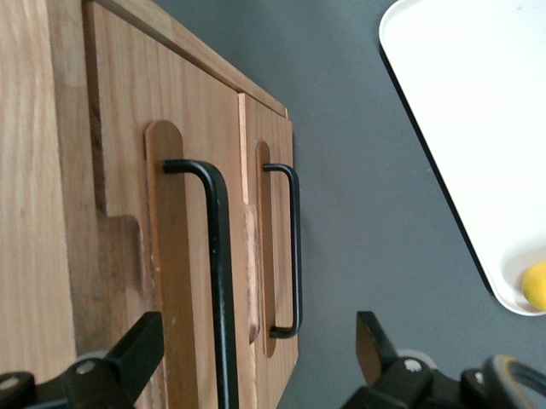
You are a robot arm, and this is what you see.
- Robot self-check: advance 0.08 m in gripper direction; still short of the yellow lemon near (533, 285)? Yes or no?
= yes
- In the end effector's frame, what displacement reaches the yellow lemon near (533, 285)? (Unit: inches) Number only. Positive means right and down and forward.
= (10.7, 2.1, 6.9)
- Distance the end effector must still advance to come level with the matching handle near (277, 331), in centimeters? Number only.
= 15.5
